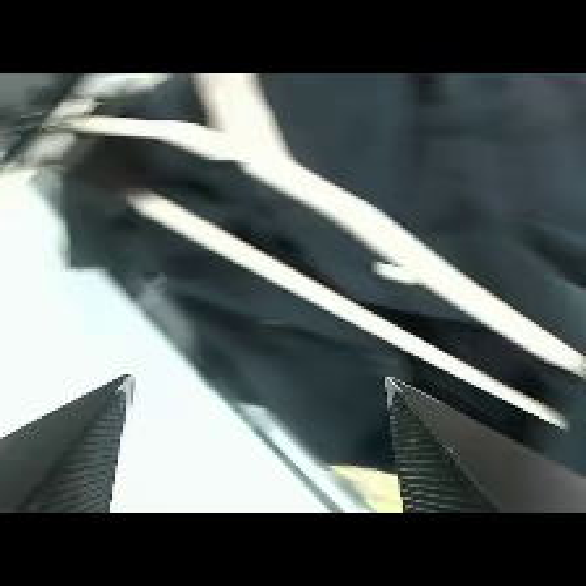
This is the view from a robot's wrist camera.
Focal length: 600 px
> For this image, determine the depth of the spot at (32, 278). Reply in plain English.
558 millimeters.
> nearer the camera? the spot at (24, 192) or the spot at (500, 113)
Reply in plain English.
Closer: the spot at (500, 113)
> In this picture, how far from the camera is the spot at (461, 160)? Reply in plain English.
Estimated at 443 millimeters.
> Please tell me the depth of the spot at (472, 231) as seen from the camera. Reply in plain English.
Depth: 439 millimeters.
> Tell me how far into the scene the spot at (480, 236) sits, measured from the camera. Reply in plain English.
About 438 millimeters from the camera.
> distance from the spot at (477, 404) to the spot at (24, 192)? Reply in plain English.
~438 millimeters
